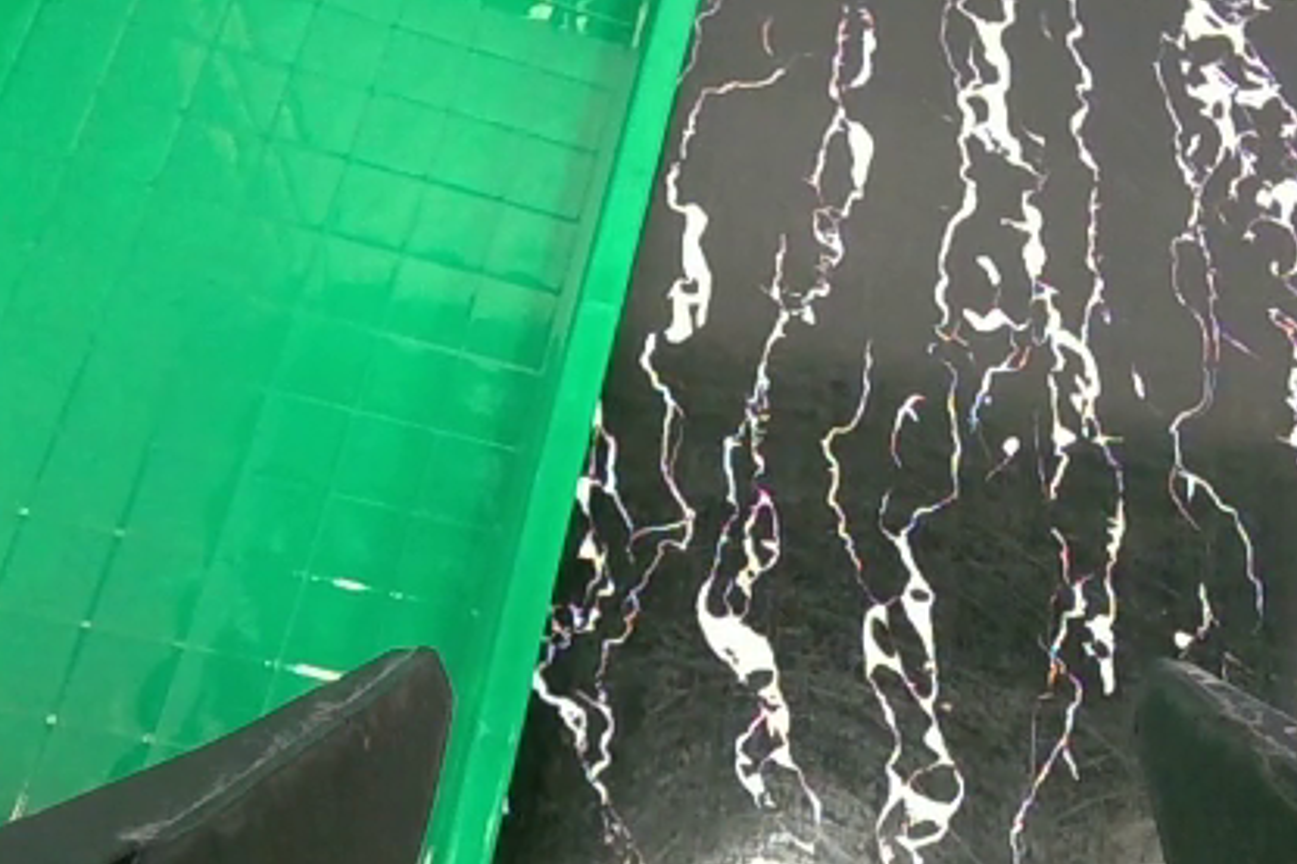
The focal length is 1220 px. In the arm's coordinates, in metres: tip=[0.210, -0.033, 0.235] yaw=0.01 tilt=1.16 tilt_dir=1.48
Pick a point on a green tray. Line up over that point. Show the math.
Green tray: at (235, 98)
Going straight down, the gripper lands at: (613, 807)
Offset right in the image ≈ -0.136 m
Offset up in the image ≈ 0.221 m
Image right, in the arm's axes = (cos(yaw), sin(yaw)) = (cos(0.01), sin(0.01)) = (1.000, 0.010)
Image up, in the arm's axes = (-sin(yaw), cos(yaw)) = (-0.010, 1.000)
Move = offset right × image right + offset up × image up = -0.136 × (1.000, 0.010) + 0.221 × (-0.010, 1.000) = (-0.138, 0.220) m
Goal = tip + move = (0.210, -0.033) + (-0.138, 0.220) = (0.072, 0.187) m
Distance to move = √((-0.138)² + 0.220²) = 0.260 m
Lined up before moving (within 0.02 m)? 0.260 ≥ 0.02, so no
